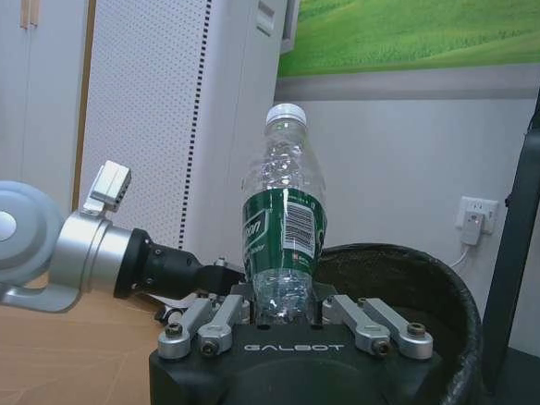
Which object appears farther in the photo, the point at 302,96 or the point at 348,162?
the point at 302,96

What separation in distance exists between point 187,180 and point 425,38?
30.48 inches

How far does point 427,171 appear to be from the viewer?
1.020 meters

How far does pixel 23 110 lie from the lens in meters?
1.414

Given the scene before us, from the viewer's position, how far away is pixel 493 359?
65.0 cm

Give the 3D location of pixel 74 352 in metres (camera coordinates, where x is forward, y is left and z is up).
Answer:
(0.748, 0.415, -0.320)

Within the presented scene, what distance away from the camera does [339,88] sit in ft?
3.861

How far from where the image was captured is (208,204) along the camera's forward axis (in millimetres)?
928

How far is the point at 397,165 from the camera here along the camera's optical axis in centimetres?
106.9

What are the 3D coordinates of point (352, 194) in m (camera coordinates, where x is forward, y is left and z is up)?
(1.151, -0.262, 0.024)

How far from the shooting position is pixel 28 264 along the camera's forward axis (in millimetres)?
290

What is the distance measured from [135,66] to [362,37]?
0.690 metres

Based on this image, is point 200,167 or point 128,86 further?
point 128,86

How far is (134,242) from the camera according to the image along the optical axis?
1.058 feet

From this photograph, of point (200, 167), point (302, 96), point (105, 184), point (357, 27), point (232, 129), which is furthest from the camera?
point (302, 96)

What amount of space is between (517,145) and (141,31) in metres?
1.030

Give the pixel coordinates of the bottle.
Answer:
(286, 226)

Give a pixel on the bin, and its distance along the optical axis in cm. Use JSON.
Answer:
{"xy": [417, 282], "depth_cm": 31.5}

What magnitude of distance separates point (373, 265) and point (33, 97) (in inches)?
59.09
